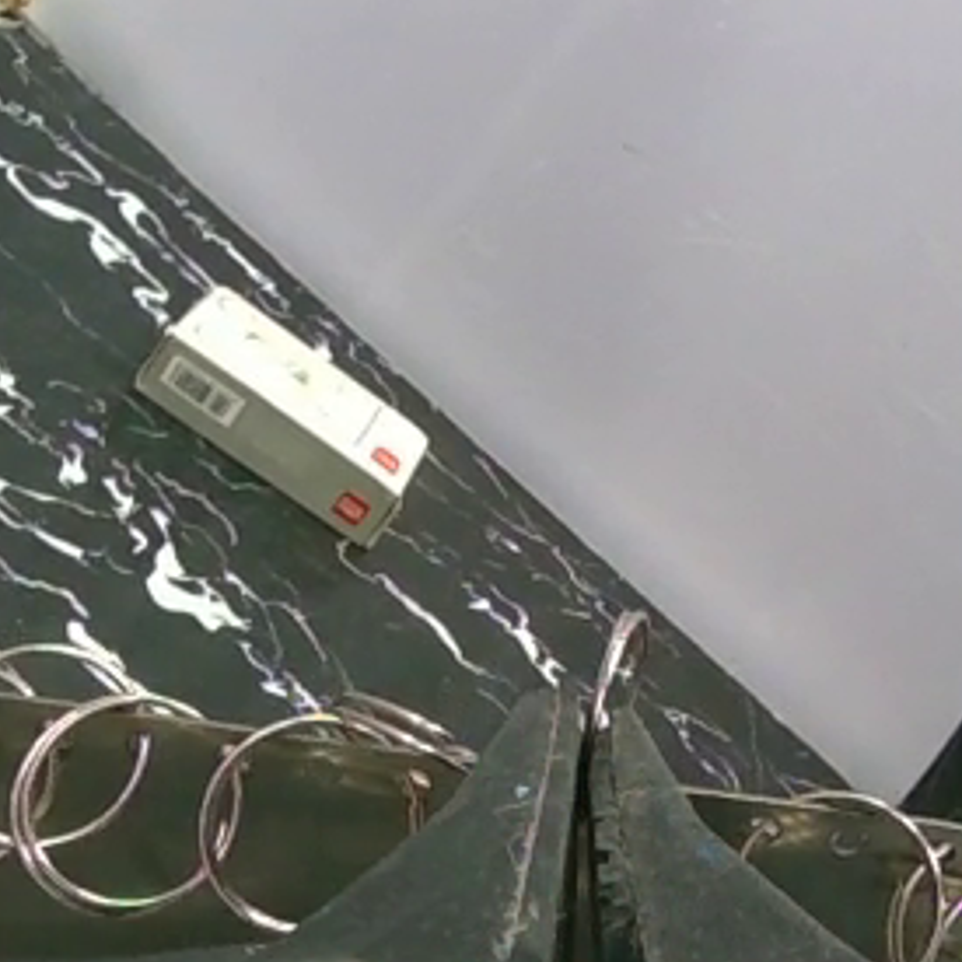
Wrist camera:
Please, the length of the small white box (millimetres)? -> 113 millimetres.
